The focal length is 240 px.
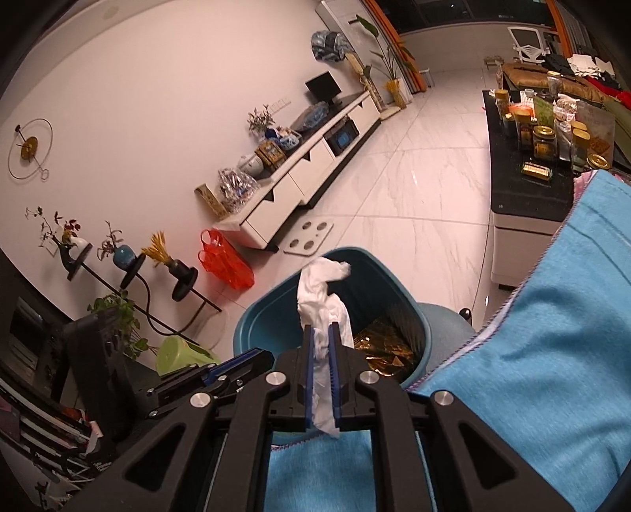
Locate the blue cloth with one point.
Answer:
[532, 355]

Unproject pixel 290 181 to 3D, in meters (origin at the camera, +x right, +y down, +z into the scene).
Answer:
(-0.188, -0.632, 1.586)

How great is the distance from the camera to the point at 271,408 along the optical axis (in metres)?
0.07

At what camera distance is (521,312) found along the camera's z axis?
0.333 feet

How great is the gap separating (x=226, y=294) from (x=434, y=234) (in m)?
1.40

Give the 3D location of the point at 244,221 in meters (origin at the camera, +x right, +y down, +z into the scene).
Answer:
(-0.446, -0.312, 1.407)

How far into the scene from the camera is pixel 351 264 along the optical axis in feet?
0.97

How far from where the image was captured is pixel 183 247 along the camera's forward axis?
1431 millimetres

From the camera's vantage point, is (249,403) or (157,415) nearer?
(249,403)

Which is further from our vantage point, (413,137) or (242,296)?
(413,137)

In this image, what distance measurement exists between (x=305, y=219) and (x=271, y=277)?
511 mm

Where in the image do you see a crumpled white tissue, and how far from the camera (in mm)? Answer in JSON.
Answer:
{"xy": [322, 295], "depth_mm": 140}

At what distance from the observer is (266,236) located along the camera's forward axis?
5.089 ft

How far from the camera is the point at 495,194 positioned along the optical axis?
1.701ft

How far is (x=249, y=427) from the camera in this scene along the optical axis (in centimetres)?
5.6

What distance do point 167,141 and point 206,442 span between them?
1.75 meters

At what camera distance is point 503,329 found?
0.10m

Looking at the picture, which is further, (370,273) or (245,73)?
(245,73)

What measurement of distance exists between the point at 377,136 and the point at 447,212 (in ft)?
4.69
